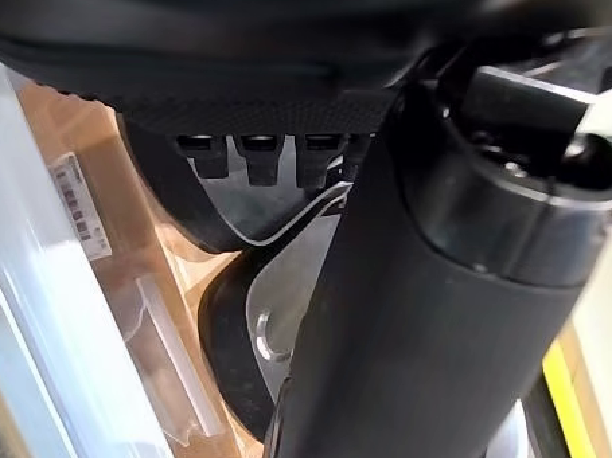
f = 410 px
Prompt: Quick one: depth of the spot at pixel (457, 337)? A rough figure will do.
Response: 6 centimeters.

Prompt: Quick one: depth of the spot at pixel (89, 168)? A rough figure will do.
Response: 28 centimeters.

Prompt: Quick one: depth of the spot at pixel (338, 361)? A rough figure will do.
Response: 7 centimeters.

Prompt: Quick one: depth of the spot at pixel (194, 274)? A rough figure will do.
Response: 27 centimeters.

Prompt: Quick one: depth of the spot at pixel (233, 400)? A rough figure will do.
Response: 27 centimeters.

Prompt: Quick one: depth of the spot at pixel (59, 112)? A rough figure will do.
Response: 28 centimeters.

